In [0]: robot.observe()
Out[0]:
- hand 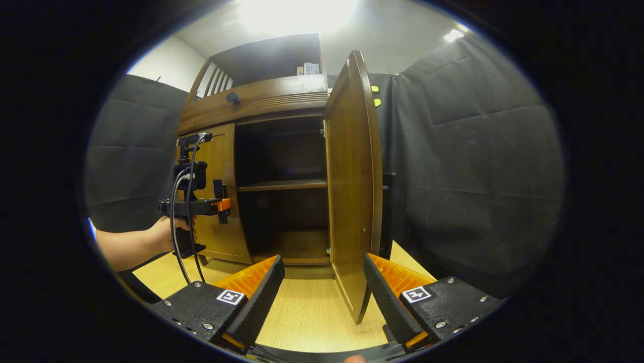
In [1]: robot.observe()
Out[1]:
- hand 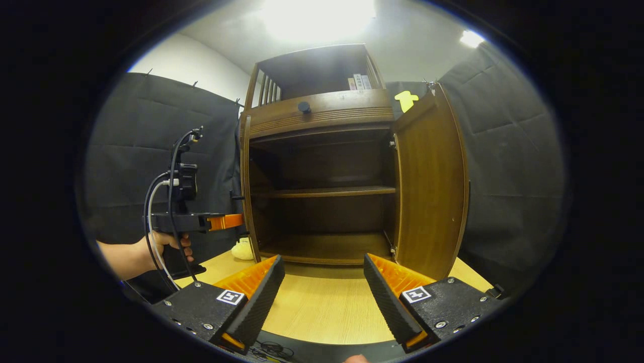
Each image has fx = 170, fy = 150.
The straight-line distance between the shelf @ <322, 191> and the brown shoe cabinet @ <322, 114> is 29.4 cm.
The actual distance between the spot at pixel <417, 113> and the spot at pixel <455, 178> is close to 19.3 cm.
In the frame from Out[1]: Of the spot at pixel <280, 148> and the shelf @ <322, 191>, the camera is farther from the spot at pixel <280, 148>.
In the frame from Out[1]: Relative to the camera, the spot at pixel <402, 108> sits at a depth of 111.6 cm.
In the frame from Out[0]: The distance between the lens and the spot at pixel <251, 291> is 7.7 cm.
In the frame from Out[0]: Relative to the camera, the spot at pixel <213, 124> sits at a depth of 39.3 cm.
